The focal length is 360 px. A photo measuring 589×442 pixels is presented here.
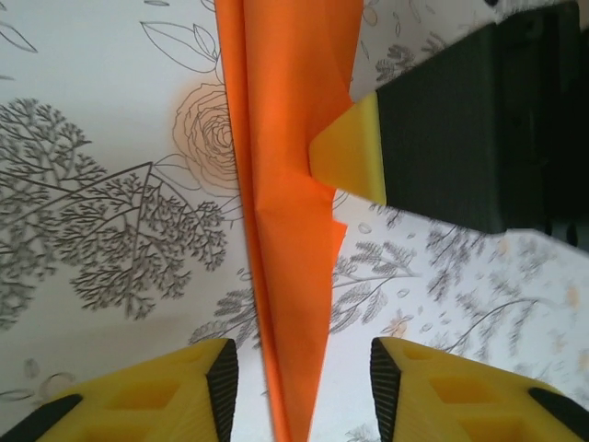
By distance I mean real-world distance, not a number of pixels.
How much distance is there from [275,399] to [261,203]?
7.1 centimetres

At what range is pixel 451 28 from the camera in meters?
0.203

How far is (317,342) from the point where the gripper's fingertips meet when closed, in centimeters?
3.8

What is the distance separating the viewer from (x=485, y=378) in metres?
0.067

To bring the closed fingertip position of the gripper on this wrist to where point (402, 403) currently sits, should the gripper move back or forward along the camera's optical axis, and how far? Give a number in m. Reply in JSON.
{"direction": "back", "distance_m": 0.026}

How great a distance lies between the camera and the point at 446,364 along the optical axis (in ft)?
0.239

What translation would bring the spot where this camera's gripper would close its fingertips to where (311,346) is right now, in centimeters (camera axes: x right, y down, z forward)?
(0.3, 1.1, 3.5)

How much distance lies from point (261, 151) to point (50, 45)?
6.8cm

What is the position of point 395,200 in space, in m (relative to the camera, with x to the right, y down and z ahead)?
(0.030, -0.007, 0.110)

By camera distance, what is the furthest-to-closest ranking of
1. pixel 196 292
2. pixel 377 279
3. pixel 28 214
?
1. pixel 377 279
2. pixel 196 292
3. pixel 28 214

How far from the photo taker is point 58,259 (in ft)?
0.322

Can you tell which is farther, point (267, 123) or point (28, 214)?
point (267, 123)

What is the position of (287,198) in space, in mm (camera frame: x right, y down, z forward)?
(-4, -8, 131)

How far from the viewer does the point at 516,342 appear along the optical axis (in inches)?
8.37

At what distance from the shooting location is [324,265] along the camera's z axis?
136 millimetres

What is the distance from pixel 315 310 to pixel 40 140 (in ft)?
0.330

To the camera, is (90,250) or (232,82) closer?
(90,250)

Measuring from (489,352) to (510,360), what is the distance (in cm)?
2.3

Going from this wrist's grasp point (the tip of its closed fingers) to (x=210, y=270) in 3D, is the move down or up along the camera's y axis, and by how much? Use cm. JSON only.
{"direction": "up", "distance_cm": 1.8}

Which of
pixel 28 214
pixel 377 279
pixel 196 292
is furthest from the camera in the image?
pixel 377 279

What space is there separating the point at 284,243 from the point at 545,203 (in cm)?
8.1

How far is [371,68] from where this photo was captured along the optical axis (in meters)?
0.167

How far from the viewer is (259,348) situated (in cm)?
12.7

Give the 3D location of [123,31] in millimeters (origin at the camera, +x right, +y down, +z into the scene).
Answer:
(-55, -60, 112)

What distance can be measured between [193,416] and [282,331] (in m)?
0.067

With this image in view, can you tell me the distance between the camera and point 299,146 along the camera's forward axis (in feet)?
0.445

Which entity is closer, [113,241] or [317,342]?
[113,241]
